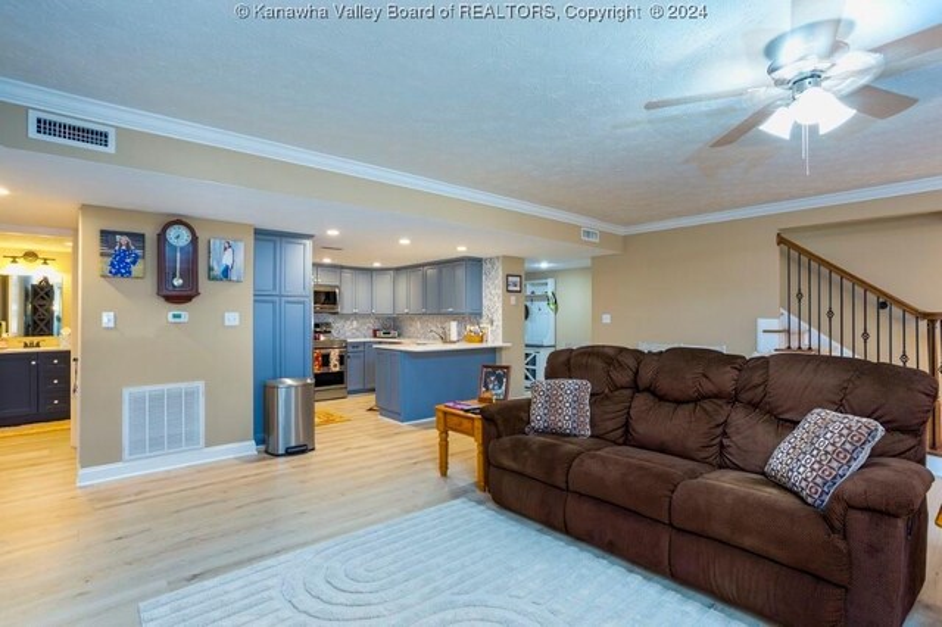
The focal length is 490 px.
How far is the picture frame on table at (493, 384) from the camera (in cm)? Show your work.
Edge pixels: (494, 364), (494, 401)
Real span ≈ 32.4 cm
Apparent span = 401 - 364 = 37 px
Depth = focal length * real span / apparent span = 490 * 32.4 / 37 = 429.1 cm
